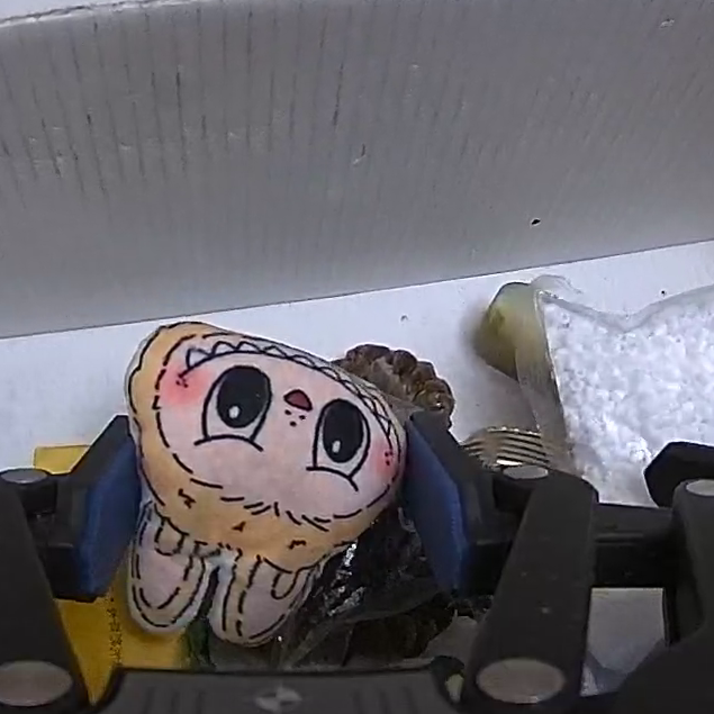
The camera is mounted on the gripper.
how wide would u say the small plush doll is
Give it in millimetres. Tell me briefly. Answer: Roughly 43 mm.
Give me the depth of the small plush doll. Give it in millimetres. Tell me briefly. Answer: Approximately 133 mm.
